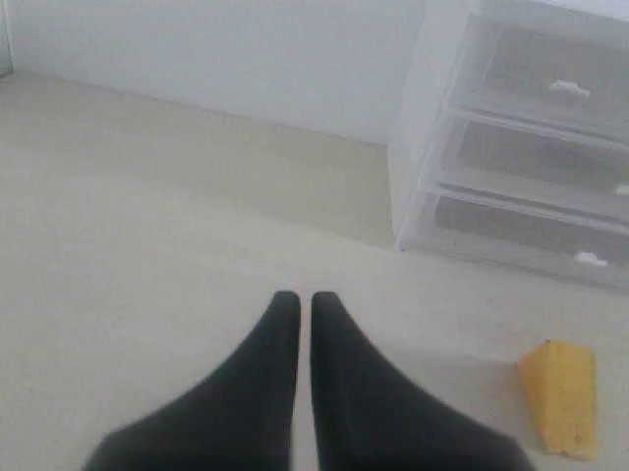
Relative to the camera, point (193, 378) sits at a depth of 0.315 metres.
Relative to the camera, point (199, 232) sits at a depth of 0.445 metres.
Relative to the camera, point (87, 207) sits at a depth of 0.448 metres.
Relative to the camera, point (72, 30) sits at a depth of 0.650 metres.
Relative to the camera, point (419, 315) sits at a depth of 0.400 metres.
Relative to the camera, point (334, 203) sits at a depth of 0.529 metres.
